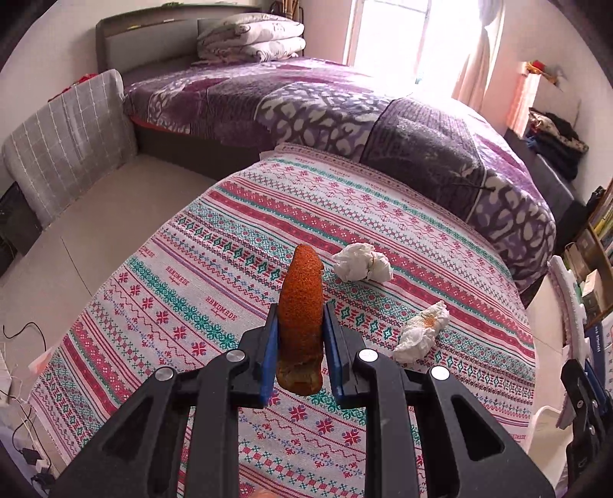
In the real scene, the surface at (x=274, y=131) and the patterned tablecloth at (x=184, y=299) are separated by 0.448 meters, point to point.
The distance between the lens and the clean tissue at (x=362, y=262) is 0.249 meters.
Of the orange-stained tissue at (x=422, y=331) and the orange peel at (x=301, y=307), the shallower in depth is the orange peel.
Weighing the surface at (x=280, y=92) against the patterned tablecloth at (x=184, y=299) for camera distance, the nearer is the patterned tablecloth at (x=184, y=299).
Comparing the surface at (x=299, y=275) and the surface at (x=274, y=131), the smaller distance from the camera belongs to the surface at (x=299, y=275).
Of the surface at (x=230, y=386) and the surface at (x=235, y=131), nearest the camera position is the surface at (x=230, y=386).
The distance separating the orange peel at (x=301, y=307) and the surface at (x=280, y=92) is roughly 0.605 meters.
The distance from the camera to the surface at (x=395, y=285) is 0.268 meters.
